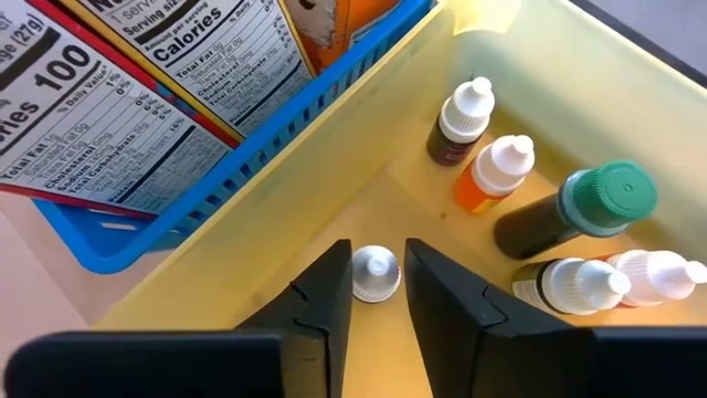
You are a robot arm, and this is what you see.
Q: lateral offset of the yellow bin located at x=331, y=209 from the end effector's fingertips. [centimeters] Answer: Left by 1.8 cm.
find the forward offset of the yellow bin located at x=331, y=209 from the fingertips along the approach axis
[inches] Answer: 1.5 in.
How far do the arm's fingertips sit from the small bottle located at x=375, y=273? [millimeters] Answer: 6 mm.
